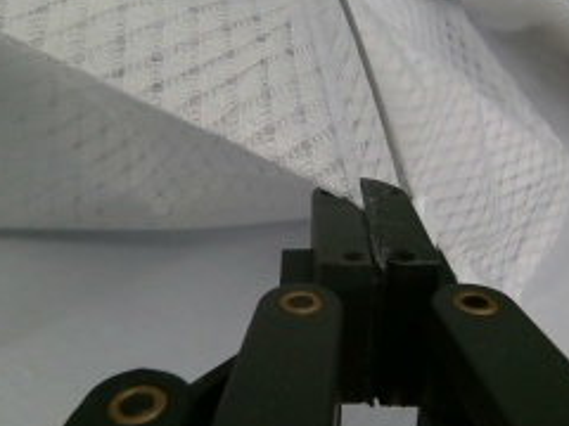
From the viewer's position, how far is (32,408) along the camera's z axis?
13.3cm

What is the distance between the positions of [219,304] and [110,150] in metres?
0.057

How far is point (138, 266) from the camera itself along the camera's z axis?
159mm

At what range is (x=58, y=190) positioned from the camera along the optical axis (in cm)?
15.2

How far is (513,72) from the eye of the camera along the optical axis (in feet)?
0.909

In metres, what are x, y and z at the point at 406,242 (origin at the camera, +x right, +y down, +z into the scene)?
(0.021, 0.005, 0.089)

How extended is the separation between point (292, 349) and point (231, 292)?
3.99 inches

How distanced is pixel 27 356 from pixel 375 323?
0.100m

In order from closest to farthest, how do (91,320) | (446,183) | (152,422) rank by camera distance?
(152,422) → (91,320) → (446,183)

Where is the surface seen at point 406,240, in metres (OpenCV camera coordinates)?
(0.022, 0.005, 0.090)

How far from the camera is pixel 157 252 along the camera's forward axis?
164mm

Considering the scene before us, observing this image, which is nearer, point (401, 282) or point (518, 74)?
point (401, 282)

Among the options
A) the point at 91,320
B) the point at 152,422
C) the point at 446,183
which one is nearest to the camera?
the point at 152,422

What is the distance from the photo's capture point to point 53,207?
15.4cm

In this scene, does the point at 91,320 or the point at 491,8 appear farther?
the point at 491,8

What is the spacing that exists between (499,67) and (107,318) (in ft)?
0.737

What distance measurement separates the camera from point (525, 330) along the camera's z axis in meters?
0.068

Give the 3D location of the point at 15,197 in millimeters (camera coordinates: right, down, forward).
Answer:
(-77, -4, 150)

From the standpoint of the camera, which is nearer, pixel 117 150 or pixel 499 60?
pixel 117 150

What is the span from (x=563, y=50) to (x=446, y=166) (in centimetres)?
16.9

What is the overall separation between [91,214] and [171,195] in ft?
0.080

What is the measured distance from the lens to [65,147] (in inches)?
5.89

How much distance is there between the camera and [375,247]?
92 mm
